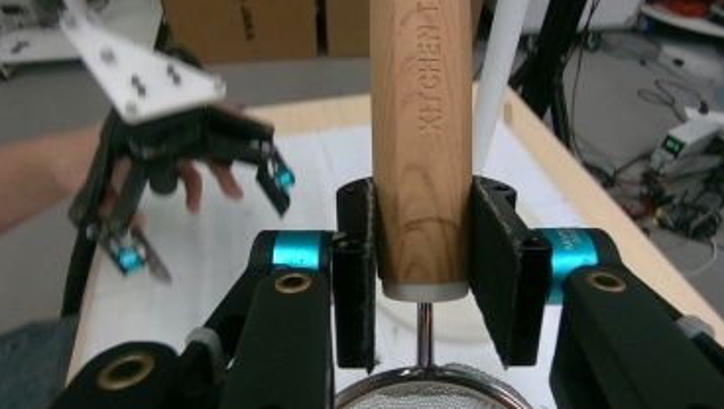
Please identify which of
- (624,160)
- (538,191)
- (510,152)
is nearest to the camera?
(538,191)

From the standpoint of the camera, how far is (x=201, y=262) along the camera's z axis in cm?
42.3

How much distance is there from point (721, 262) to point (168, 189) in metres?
1.50

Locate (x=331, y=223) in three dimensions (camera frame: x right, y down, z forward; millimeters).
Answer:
(-32, 20, 463)

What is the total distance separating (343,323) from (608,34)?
2.71m

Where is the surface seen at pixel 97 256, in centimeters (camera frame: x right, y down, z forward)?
(-26.0, 5.1, 42.8)

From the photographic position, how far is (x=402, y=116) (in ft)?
0.31

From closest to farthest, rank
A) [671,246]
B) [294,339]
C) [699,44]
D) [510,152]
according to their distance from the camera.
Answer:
1. [294,339]
2. [510,152]
3. [671,246]
4. [699,44]

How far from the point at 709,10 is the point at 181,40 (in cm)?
253.5

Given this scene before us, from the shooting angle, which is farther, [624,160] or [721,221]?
[624,160]

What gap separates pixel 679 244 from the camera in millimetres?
1260

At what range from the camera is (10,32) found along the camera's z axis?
1905 mm

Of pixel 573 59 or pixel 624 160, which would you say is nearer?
pixel 624 160

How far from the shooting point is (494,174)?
522 mm

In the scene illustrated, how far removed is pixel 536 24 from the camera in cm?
199.2

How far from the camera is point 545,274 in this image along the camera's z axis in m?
0.07

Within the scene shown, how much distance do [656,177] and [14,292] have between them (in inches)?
76.97

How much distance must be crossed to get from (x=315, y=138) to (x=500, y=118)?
276 mm

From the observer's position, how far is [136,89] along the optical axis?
250 mm

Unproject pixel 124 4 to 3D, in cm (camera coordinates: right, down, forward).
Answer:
(-115.6, -97.7, 210.2)

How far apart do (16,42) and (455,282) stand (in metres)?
2.40

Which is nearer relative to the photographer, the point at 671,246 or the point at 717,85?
the point at 671,246

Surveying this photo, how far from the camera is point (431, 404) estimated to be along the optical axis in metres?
0.09
